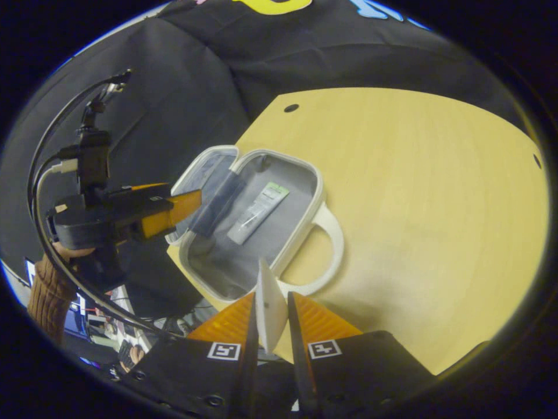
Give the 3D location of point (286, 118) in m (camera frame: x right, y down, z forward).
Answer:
(0.025, -0.321, 0.516)

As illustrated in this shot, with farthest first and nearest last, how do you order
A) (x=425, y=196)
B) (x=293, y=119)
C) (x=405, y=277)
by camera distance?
(x=293, y=119)
(x=425, y=196)
(x=405, y=277)

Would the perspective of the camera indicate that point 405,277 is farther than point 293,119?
No

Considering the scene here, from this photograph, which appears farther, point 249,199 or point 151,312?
point 151,312

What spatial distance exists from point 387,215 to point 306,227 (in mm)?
129

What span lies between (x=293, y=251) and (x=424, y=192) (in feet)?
0.774

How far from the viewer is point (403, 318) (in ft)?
0.526

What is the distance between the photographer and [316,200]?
0.809ft

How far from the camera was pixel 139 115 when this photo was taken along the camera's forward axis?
0.545 m

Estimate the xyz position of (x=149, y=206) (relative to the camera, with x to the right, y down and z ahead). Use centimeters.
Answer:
(-12.1, -0.4, 14.4)

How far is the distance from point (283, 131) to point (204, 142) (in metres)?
0.560

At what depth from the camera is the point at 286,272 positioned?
28.2 cm

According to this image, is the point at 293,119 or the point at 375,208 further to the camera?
the point at 293,119

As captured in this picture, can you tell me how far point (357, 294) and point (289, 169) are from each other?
27.6cm

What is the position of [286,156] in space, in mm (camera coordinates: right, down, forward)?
(14, -109, 327)

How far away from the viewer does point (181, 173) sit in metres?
0.801

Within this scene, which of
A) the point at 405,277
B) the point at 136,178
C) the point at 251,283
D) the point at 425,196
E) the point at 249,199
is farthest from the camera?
the point at 136,178

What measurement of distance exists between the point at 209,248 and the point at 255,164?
0.740 ft

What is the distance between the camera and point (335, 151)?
14.14 inches

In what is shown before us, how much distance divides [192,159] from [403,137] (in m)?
0.877

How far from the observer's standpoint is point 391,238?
229 mm

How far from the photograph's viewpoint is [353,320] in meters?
0.196

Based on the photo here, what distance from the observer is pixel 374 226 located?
251 millimetres
